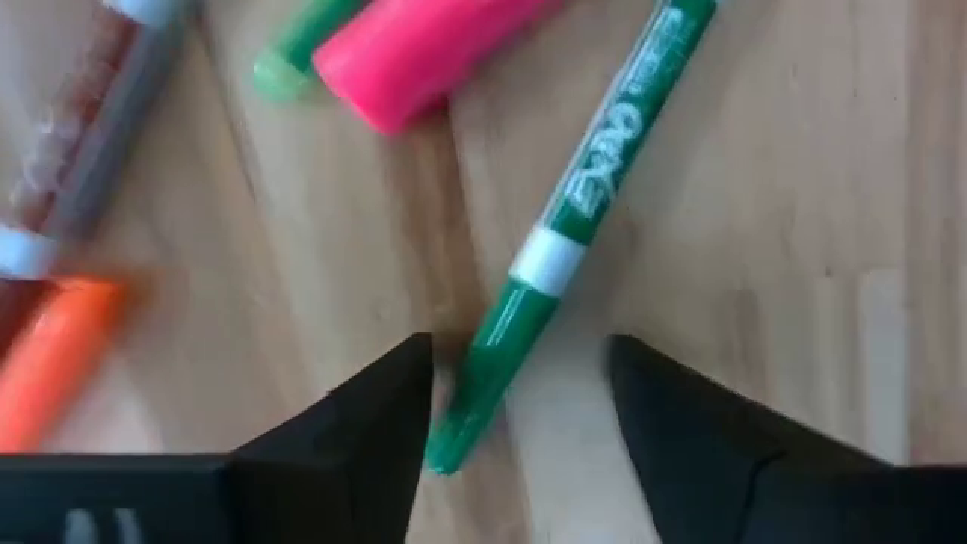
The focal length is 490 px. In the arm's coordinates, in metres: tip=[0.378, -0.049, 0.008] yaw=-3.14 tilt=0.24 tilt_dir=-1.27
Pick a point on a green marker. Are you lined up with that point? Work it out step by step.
Green marker: at (567, 250)
Going straight down, the gripper lands at: (532, 361)
Offset right in the image ≈ 0.007 m
Offset up in the image ≈ 0.026 m
Image right, in the arm's axes = (cos(yaw), sin(yaw)) = (cos(-3.14), sin(-3.14)) = (-1.000, -0.002)
Image up, in the arm's axes = (-sin(yaw), cos(yaw)) = (0.002, -1.000)
Move = offset right × image right + offset up × image up = 0.007 × (-1.000, -0.002) + 0.026 × (0.002, -1.000) = (-0.007, -0.026) m
Target = tip + move = (0.378, -0.049) + (-0.007, -0.026) = (0.371, -0.075) m
Length of the move = √((-0.007)² + (-0.026)²) = 0.027 m
Lined up (within 0.02 m)? 0.027 ≥ 0.02, so no
